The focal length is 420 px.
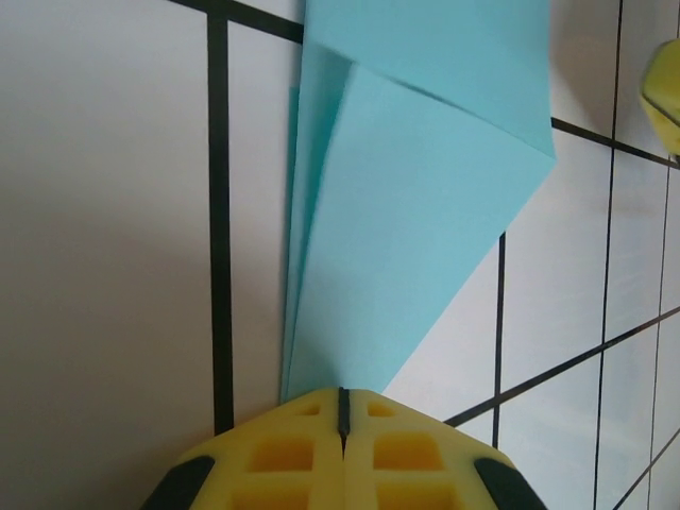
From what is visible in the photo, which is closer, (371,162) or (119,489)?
(119,489)

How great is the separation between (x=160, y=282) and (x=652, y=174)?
0.923 feet

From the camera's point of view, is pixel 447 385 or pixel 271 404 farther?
pixel 447 385

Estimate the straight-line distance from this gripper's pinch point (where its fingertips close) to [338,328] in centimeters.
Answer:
1.8

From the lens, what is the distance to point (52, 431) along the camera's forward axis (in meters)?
0.063

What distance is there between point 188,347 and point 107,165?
3.4 cm

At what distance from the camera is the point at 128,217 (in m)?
0.068

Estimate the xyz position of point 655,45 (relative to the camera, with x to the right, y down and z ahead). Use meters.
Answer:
(0.176, -0.118, 0.231)

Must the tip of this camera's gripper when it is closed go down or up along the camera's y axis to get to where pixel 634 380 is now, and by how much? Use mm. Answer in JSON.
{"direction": "down", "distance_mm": 39}

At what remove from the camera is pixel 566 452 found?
0.618ft

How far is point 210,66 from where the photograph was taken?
0.075 m

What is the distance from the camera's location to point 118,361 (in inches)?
2.69

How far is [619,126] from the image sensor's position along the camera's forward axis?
20.6 cm

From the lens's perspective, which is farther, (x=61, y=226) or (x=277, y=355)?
(x=277, y=355)

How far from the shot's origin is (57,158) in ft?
0.202

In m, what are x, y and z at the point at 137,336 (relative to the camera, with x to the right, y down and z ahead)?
(-0.034, 0.013, 0.070)

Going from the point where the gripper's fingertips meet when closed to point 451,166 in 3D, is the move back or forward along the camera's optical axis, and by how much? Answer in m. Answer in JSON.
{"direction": "forward", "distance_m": 0.025}

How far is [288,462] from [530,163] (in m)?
0.128

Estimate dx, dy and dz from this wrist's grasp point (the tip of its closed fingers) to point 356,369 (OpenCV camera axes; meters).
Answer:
(0.003, -0.007, 0.008)

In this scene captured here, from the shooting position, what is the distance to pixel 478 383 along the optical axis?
0.138 metres

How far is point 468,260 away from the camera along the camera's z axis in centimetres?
12.7

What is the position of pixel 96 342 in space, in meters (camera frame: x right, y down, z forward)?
(-0.038, 0.014, 0.066)

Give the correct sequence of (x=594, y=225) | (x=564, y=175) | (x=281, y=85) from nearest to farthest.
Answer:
(x=281, y=85) < (x=564, y=175) < (x=594, y=225)

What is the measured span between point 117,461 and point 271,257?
4.4cm

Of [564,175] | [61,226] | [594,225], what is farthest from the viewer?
[594,225]

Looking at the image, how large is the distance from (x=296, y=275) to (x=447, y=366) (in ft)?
0.206

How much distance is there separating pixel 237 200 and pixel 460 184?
70 millimetres
